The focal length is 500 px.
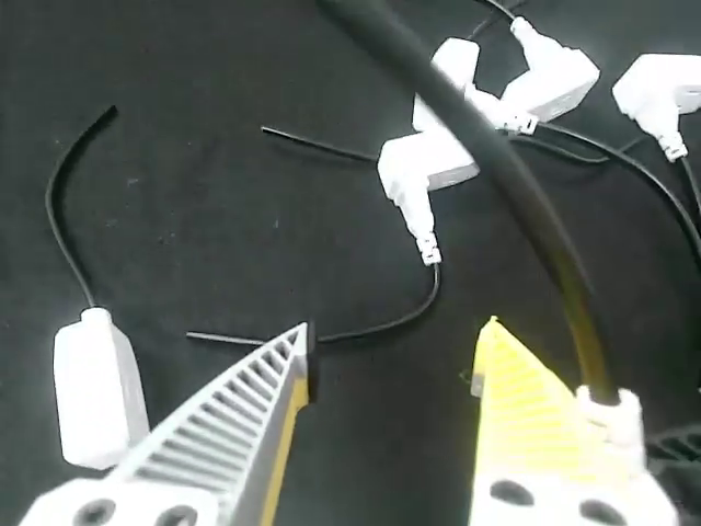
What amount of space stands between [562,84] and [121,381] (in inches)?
9.73

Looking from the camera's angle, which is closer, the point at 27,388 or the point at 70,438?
the point at 70,438

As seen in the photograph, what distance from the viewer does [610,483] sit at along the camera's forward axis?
2.75 inches

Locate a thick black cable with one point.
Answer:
(471, 122)

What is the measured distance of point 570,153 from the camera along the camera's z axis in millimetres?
272

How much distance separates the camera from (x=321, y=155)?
256 mm

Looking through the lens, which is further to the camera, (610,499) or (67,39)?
(67,39)

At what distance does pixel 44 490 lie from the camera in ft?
0.583

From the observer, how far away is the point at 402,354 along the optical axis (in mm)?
213

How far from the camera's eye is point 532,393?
9.0cm

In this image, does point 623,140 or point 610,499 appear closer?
point 610,499

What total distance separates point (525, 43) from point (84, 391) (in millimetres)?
276

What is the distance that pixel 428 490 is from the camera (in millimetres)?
191

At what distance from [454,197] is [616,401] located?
0.173 m

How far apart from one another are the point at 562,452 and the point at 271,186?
0.193m

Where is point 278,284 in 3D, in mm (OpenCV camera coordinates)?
(-27, 11, 222)

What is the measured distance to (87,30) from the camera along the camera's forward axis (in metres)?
0.278

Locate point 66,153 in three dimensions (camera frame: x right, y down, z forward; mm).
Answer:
(-131, -50, 239)
